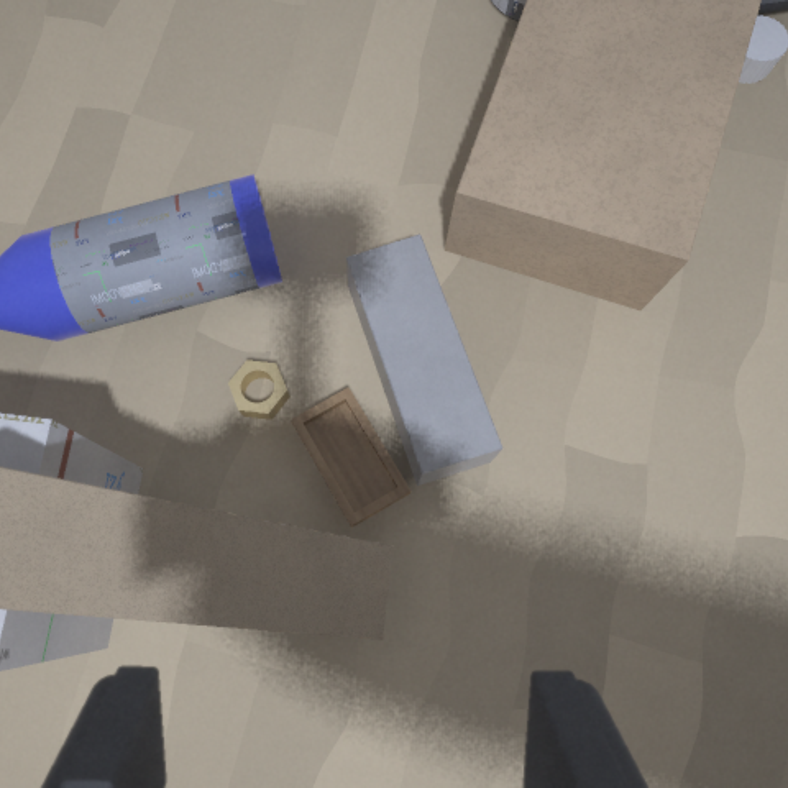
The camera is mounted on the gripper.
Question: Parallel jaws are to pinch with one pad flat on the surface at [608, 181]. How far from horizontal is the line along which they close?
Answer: approx. 90°

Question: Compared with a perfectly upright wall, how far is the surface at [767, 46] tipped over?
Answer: approx. 90°

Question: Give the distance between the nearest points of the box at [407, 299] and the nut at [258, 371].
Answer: approx. 6 cm

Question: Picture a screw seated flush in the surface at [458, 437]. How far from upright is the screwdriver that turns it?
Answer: approx. 0°

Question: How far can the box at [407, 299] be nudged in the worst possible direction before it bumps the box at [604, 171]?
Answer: approx. 2 cm

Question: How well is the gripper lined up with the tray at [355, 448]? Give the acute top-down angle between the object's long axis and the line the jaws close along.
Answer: approx. 60°

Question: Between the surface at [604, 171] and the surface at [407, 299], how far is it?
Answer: approx. 13 cm

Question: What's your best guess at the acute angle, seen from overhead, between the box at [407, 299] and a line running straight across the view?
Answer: approx. 71°

